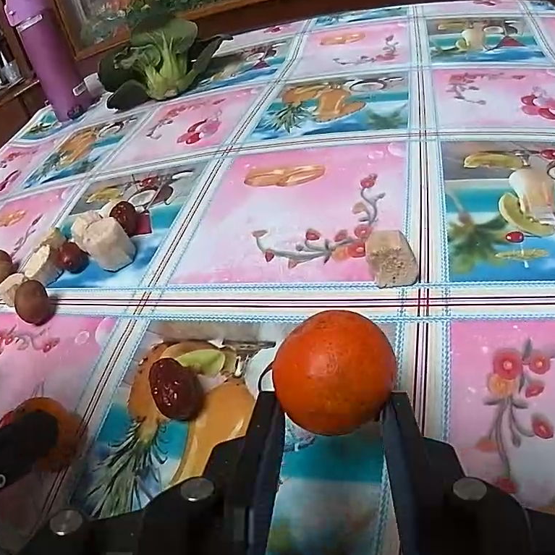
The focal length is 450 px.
> In the photo, does the purple flask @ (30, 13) lie right or left of the orange @ (336, 366)?
Left.
> quick one: in the image, would the orange @ (336, 366) go down or up to get to the purple flask?
Up.
> Please say whether the orange @ (336, 366) is narrow enough for gripper fingers that open to 4.3 centimetres.
Yes.
> So to get the orange @ (336, 366) to the purple flask, are we moving it closer to the camera or farther from the camera?
Farther.
